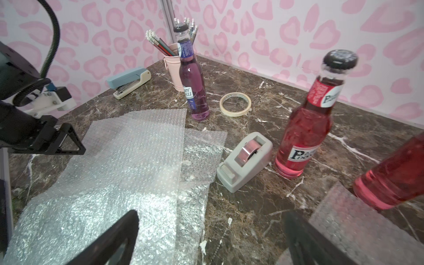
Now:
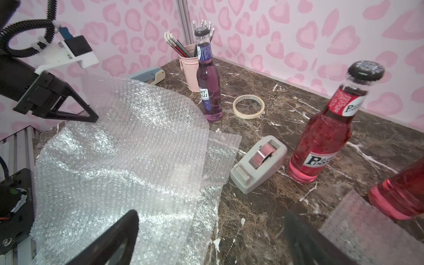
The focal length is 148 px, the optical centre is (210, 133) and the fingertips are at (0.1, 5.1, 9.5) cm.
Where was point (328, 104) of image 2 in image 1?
[307, 96]
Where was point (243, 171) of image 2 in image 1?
[229, 170]
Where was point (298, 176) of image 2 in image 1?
[284, 171]
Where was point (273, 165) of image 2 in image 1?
[259, 161]
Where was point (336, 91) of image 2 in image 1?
[314, 82]
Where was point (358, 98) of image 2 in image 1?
[334, 88]
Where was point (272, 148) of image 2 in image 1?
[258, 144]
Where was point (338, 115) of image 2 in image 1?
[317, 106]
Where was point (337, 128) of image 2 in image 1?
[317, 120]
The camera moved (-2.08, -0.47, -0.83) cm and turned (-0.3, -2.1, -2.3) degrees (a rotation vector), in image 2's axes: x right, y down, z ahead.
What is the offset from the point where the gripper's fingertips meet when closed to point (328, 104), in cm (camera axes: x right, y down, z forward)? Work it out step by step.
In image 1: (307, 96)
Lens distortion: small
Without the rotation = (307, 96) rotated by (0.3, 2.1, 2.3) degrees = (317, 98)
Shift in x = 317 − 328 = -11 px
Pixels from centre = 317 − 210 = 107 px
Depth = (focal length × move right − pixels from centre × move ahead) ÷ shift = (148 × (-2.08) − 107 × (-0.83)) ÷ (-11) = (-307.84 − (-88.81)) ÷ (-11) = -219.03 ÷ (-11) = 19.9 cm
Right of the camera ≈ 15.8 cm
Down from the camera ≈ -3.6 cm
Offset = (right, down, depth) − fingertips = (15.8, -3.6, 19.9) − (0.1, 5.1, 9.5) = (15.7, -8.7, 10.4) cm
Between the fingers? no
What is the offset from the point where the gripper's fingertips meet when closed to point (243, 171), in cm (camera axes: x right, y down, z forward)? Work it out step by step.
In image 1: (229, 170)
Lens distortion: small
Without the rotation = (229, 170) rotated by (0.3, 2.1, 2.3) degrees = (233, 170)
Shift in x = 233 − 243 = -10 px
Pixels from centre = 233 − 210 = 23 px
Depth = (focal length × move right − pixels from centre × move ahead) ÷ shift = (148 × (-2.08) − 23 × (-0.83)) ÷ (-10) = (-307.84 − (-19.09)) ÷ (-10) = -288.75 ÷ (-10) = 28.9 cm
Right of the camera ≈ 6.4 cm
Down from the camera ≈ 7.0 cm
Offset = (right, down, depth) − fingertips = (6.4, 7.0, 28.9) − (0.1, 5.1, 9.5) = (6.3, 1.9, 19.4) cm
Between the fingers? no
